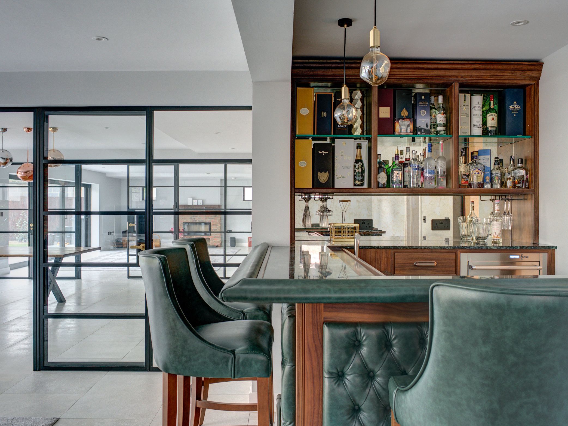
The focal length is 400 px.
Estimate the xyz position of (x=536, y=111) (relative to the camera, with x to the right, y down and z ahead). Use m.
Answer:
(2.10, -0.85, 3.26)

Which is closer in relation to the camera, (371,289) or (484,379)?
(484,379)

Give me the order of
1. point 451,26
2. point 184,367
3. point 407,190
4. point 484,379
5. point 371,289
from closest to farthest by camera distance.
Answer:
point 484,379 < point 371,289 < point 184,367 < point 451,26 < point 407,190

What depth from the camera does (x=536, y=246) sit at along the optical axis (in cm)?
300

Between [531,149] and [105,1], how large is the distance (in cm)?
329

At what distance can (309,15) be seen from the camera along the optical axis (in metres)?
2.46

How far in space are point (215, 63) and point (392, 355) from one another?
274cm

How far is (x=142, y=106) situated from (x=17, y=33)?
95 centimetres

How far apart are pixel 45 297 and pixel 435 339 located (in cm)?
359

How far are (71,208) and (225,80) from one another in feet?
5.61

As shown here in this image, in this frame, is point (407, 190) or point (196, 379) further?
point (407, 190)

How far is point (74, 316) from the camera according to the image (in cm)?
347

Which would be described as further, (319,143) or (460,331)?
(319,143)

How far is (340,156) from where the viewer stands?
332cm

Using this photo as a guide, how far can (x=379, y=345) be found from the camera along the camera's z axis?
47.8 inches

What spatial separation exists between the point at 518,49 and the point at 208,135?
3.05m

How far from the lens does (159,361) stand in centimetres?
151

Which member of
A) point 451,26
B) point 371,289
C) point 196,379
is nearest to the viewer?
point 371,289

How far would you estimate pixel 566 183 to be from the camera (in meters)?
2.89

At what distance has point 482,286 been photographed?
2.55 ft

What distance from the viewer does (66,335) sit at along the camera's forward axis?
3.49 meters

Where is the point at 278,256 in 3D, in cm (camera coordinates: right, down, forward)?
(-3, 22, 203)

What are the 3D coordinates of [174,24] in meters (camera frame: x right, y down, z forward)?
(-0.70, -1.21, 2.58)
